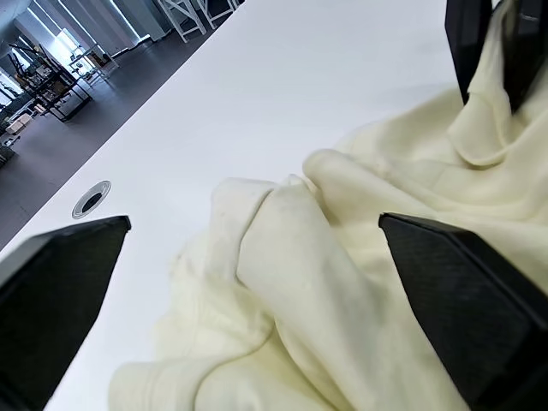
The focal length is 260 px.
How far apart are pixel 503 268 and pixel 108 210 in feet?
1.272

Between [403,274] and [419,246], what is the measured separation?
0.041 feet

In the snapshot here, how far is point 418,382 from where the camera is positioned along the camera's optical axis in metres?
0.087

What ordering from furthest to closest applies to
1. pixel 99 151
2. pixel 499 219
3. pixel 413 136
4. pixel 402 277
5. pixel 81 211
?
pixel 99 151 > pixel 81 211 > pixel 413 136 > pixel 499 219 > pixel 402 277

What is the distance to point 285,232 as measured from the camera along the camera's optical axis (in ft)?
0.333

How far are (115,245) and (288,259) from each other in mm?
60

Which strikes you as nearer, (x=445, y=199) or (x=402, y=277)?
(x=402, y=277)

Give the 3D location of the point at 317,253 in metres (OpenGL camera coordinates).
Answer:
(0.015, -0.013, -0.094)

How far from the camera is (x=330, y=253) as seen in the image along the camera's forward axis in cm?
9.4

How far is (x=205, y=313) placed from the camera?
13.3 centimetres

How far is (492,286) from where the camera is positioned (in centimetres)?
5.2

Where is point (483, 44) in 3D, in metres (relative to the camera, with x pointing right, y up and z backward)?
(0.105, 0.087, -0.129)

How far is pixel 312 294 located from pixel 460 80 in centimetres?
14.4

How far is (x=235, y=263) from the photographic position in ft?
0.393

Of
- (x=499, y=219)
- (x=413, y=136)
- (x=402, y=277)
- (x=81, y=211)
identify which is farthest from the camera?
(x=81, y=211)

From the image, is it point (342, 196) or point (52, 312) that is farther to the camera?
point (342, 196)

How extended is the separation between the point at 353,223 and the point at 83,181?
0.488 meters

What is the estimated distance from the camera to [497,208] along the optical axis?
4.87 inches

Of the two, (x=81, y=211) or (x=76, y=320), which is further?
(x=81, y=211)

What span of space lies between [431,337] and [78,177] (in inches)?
22.62

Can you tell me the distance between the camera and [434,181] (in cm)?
14.2

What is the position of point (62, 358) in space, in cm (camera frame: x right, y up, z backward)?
(-5.3, -3.5, -6.4)

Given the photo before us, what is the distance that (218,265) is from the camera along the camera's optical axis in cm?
12.5
